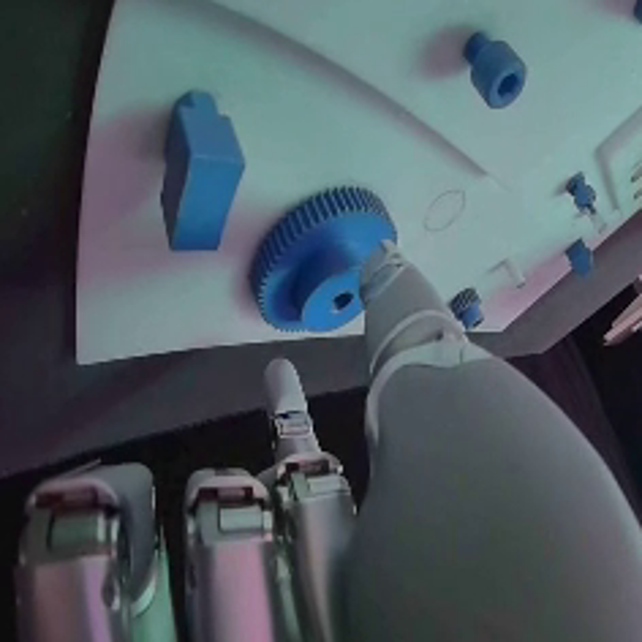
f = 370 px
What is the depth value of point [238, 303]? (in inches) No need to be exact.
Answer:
Approx. 6 in.
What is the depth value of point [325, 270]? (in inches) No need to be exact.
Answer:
Approx. 5 in.
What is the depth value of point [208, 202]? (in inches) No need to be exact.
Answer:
Approx. 3 in.
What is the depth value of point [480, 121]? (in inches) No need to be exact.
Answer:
Approx. 4 in.
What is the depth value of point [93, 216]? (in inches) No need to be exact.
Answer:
Approx. 4 in.
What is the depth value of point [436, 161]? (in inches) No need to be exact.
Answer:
Approx. 5 in.
